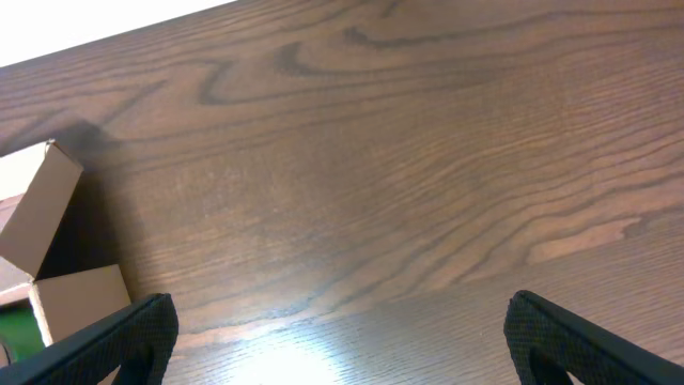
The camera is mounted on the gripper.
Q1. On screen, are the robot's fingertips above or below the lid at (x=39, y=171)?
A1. below

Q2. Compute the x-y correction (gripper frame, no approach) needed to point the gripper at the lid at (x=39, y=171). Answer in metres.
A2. left: 0.268 m, down: 0.040 m

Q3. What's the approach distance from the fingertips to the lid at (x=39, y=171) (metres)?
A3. about 0.210 m

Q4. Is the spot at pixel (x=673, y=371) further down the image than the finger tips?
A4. yes

